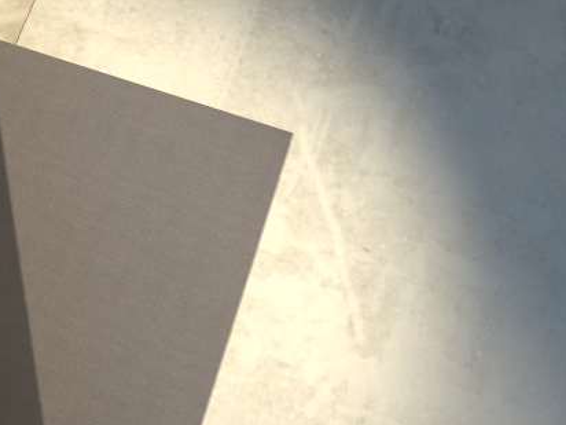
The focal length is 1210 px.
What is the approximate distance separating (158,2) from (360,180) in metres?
1.48

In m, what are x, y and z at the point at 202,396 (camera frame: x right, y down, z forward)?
(-0.39, 0.87, 6.02)

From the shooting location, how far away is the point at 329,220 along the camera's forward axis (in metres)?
6.32

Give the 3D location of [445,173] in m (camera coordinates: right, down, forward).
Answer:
(0.86, -0.21, 6.45)

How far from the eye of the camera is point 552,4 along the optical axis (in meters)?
6.78

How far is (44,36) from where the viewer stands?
21.2 feet

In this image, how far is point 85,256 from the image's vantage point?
615cm

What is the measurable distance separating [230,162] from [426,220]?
1.07 meters

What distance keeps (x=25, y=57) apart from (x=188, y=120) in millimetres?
947

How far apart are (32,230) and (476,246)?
7.46ft

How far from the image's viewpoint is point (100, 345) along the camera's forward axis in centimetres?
604

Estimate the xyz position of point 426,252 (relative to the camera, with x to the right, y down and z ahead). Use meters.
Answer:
(0.74, 0.20, 6.33)

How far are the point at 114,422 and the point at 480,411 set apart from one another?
1773 mm

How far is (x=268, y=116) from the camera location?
6.45 meters

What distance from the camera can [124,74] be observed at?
21.1 feet

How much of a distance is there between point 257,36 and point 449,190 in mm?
1328

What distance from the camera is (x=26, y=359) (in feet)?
19.7

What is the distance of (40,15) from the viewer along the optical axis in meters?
6.49
